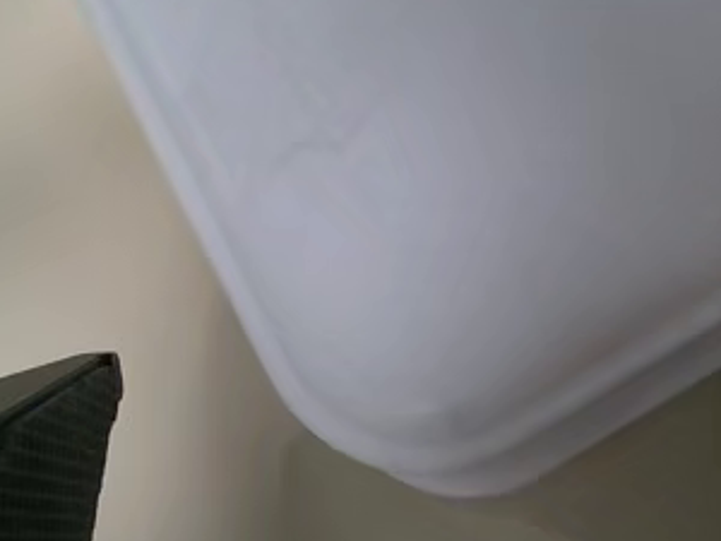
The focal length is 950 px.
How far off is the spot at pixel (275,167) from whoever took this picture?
Relative to the camera, the spot at pixel (275,167) sits at a depth of 9.6 centimetres.
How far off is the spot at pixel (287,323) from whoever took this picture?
Relative to the camera, the spot at pixel (287,323) sits at a depth of 9.0 centimetres.
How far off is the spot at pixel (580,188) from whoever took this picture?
Relative to the camera, the spot at pixel (580,188) sits at a depth of 8.6 centimetres.
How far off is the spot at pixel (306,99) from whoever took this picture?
Relative to the camera, the spot at pixel (306,99) sits at a depth of 9.8 centimetres.
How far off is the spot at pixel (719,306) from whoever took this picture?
Relative to the camera, the spot at pixel (719,306) sits at a depth of 8.5 centimetres.
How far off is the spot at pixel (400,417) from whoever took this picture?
Relative to the camera, the spot at pixel (400,417) sits at a depth of 8.9 centimetres.
